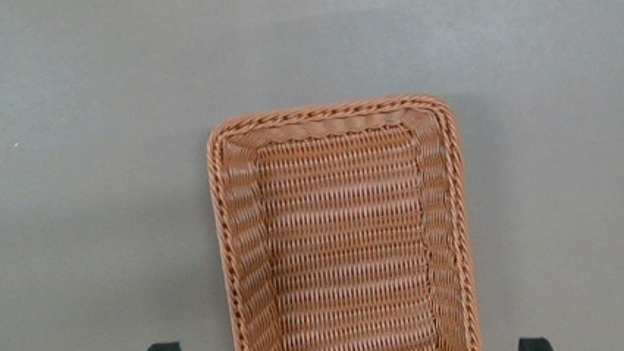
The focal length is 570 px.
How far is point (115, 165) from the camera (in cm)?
59.9
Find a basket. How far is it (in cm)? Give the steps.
Position in the image: (338, 200)
Opposite edges: (226, 286), (469, 254)
Span in the image = sqrt((469 - 226)^2 + (286 - 254)^2) = 245 px
Real span ≈ 24.2 cm
Distance = focal length * real span / span in the image = 570 * 24.2 / 245 = 56.3 cm
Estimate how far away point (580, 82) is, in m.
0.614
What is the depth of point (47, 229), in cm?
60.1
